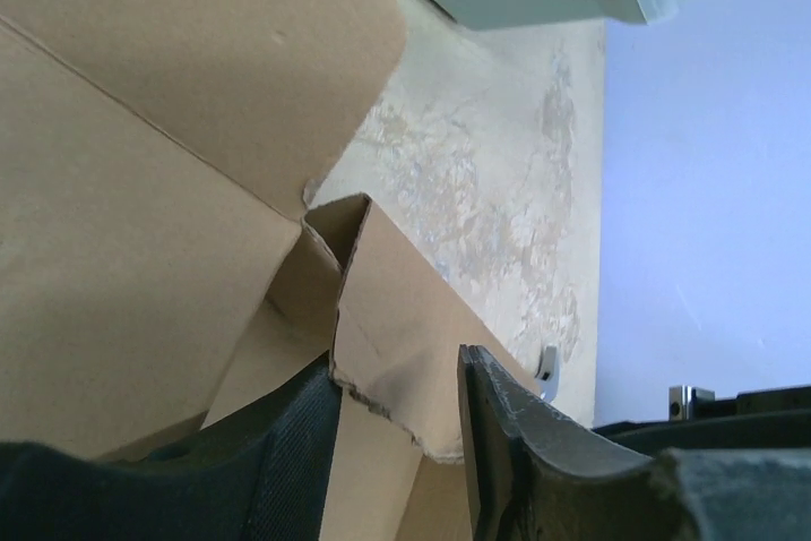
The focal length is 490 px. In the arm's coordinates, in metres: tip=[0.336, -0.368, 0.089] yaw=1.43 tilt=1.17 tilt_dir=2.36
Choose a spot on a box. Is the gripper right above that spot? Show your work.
Box: at (154, 116)
Where the gripper would land: (384, 350)
Offset right in the picture ≈ -0.067 m
Offset up in the picture ≈ 0.057 m
Picture right, in the arm's axes = (cos(yaw), sin(yaw)) = (cos(1.43), sin(1.43)) = (0.140, 0.990)
Picture up, in the arm's axes = (-sin(yaw), cos(yaw)) = (-0.990, 0.140)
Move = offset right · picture right + offset up · picture up = -0.067 · (0.140, 0.990) + 0.057 · (-0.990, 0.140) = (-0.066, -0.058) m
Goal = tip + move = (0.336, -0.368) + (-0.066, -0.058) = (0.270, -0.426) m
Distance to move = √((-0.066)² + (-0.058)²) = 0.088 m
Lined up (within 0.02 m)? 0.088 ≥ 0.02, so no
